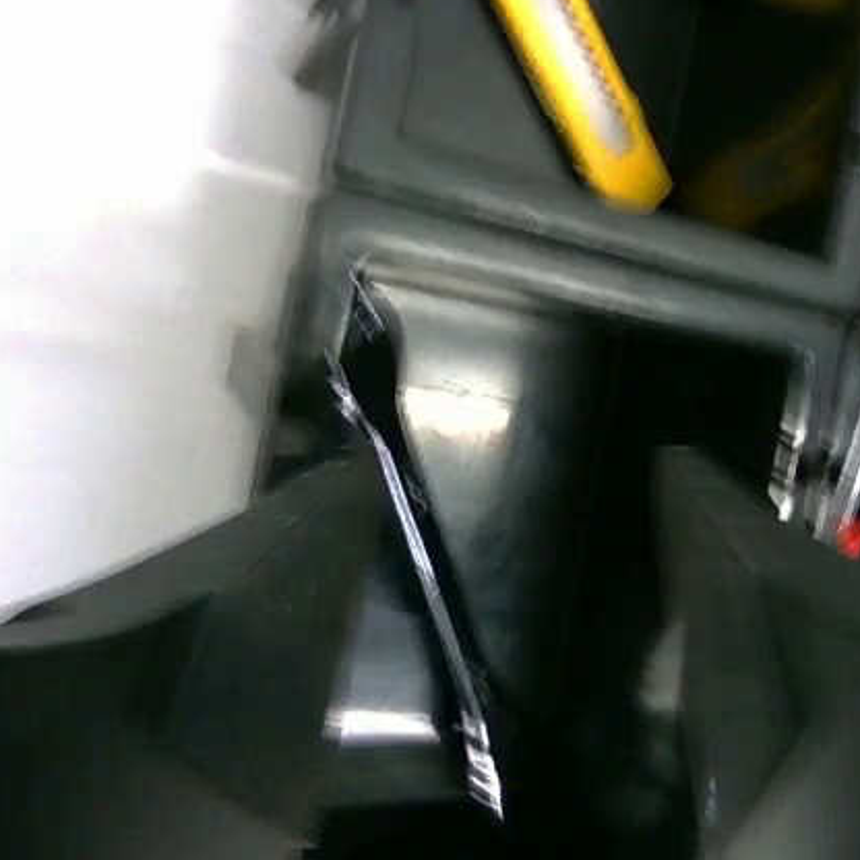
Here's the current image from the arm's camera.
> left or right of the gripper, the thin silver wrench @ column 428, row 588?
left
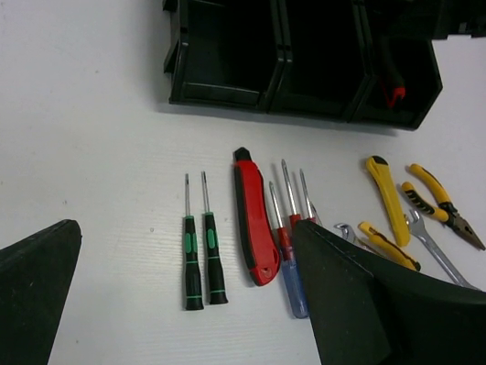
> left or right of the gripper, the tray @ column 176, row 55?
left
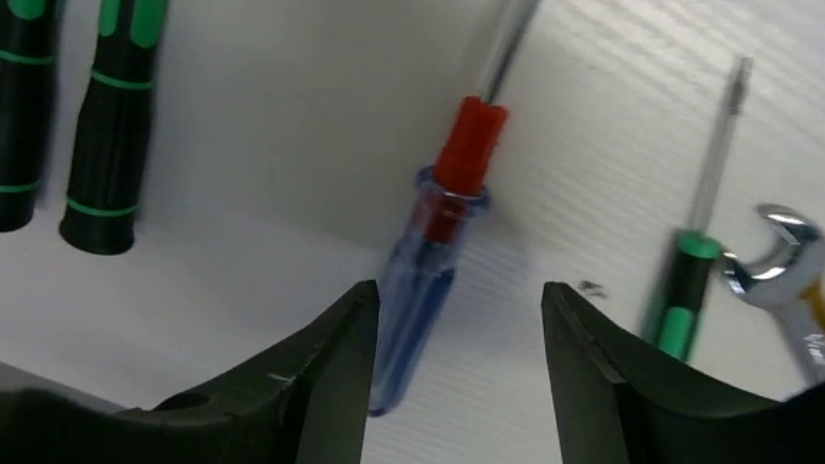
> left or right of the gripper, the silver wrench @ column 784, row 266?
right
